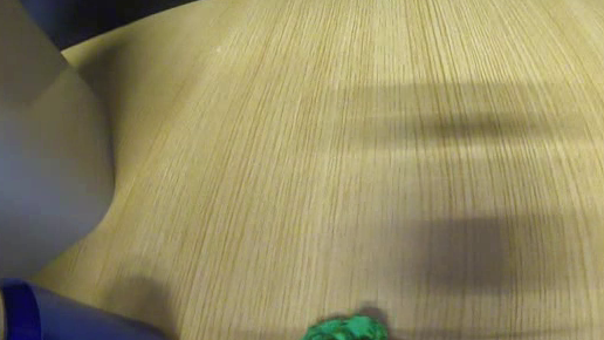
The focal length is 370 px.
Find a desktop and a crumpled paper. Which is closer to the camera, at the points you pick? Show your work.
Desktop: at (510, 151), depth ≈ 18.3 cm
Crumpled paper: at (342, 334), depth ≈ 14.5 cm
Compare the depths: 14.5 < 18.3
Closer to the camera: crumpled paper
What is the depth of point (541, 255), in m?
0.16
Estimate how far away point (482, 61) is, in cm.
21.3
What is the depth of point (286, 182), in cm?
20.6
